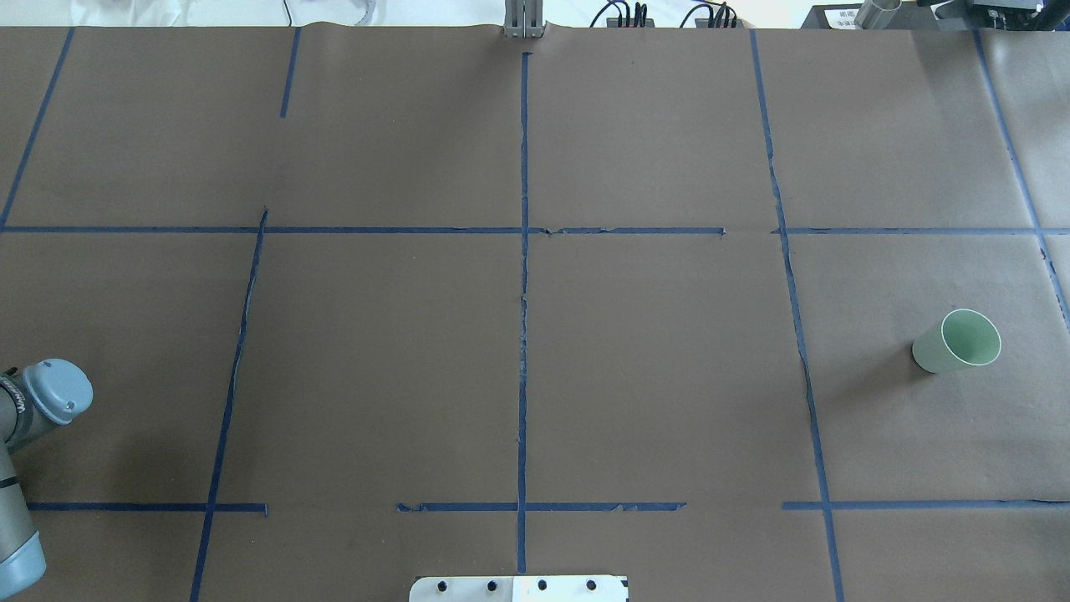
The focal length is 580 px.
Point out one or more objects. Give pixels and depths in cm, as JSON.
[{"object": "green plastic cup", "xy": [929, 353], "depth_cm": 79.0}, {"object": "aluminium frame post", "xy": [522, 18], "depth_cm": 98.9}, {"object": "small metal cup", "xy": [869, 16], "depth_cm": 107.7}, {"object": "white pedestal column with base", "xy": [475, 588], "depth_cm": 71.0}]
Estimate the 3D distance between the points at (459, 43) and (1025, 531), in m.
1.106
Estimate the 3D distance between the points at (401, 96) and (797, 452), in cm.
82.2
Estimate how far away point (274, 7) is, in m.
1.198
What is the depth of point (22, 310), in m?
0.845
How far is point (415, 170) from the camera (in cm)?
93.8
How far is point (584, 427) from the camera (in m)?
0.792
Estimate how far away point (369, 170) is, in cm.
93.4
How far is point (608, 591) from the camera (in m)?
0.711
